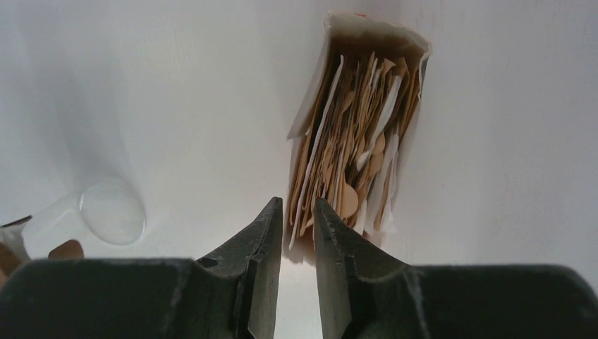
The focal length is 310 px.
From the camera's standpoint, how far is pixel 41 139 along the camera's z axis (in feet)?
1.12

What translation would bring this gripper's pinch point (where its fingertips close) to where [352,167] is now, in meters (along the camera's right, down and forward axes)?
(0.030, -0.018, 0.020)

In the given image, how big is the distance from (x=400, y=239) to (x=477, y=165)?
0.325 feet

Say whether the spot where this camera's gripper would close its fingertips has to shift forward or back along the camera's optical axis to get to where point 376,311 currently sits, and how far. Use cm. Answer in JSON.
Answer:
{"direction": "back", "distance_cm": 10.6}

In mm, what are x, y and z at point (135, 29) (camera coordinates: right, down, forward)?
(-161, -136, 292)

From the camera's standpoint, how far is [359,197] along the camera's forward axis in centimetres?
16.2

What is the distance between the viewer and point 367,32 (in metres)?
0.15

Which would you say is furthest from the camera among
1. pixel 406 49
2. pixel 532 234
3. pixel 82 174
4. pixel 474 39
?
pixel 82 174

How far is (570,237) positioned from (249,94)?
12.91 inches

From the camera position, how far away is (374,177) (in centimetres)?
16.0

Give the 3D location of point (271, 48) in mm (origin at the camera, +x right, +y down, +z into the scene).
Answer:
(-28, -111, 277)

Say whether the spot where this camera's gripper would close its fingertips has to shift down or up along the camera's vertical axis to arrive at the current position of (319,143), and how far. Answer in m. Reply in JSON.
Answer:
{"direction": "up", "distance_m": 0.031}

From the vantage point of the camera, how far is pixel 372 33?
15.3 cm

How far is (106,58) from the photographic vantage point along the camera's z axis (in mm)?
304

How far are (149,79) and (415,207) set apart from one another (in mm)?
291

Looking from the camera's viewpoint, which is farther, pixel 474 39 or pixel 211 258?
pixel 474 39

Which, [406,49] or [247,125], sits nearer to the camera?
[406,49]

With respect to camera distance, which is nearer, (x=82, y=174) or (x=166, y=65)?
(x=166, y=65)

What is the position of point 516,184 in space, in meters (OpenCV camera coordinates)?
(0.195, 0.014, 0.273)

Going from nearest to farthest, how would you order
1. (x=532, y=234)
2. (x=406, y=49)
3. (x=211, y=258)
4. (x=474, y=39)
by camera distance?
(x=211, y=258)
(x=406, y=49)
(x=474, y=39)
(x=532, y=234)

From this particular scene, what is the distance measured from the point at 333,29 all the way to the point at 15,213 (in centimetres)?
45.1

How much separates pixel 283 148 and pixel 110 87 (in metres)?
0.19

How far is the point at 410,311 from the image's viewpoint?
0.102 feet

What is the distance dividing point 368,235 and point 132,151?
27.8 centimetres

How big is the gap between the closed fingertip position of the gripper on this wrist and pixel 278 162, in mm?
157

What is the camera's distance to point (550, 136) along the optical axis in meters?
0.26

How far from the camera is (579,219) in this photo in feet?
0.90
